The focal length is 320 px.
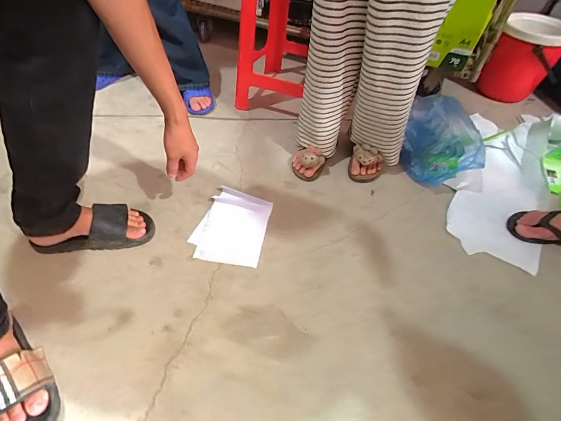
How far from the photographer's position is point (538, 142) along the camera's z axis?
85.4cm

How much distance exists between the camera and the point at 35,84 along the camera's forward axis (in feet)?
1.466

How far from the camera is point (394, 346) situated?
0.593m

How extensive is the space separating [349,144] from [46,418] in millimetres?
862

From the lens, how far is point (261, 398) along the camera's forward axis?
0.533 metres

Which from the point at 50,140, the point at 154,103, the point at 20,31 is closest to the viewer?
the point at 20,31

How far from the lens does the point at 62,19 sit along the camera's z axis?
42.8cm

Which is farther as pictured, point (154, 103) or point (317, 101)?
point (154, 103)

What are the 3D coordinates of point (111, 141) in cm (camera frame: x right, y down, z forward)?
(-48.6, -20.0, 91.7)

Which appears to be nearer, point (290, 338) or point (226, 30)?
point (290, 338)

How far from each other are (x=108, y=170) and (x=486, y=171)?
3.474 feet

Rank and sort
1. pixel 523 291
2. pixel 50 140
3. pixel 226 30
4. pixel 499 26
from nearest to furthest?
pixel 50 140, pixel 523 291, pixel 499 26, pixel 226 30

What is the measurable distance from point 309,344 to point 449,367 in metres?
0.250

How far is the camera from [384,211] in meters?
0.797

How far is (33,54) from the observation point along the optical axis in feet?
1.407

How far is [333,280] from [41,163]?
574mm

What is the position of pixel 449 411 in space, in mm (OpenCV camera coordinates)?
(279, 332, 525)

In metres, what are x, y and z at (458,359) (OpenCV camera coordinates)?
(0.324, 0.271, 0.578)

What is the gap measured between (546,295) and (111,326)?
2.942ft

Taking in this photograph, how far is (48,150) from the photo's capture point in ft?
1.727

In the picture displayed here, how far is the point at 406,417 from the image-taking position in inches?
20.43

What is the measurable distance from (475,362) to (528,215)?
43.4 centimetres
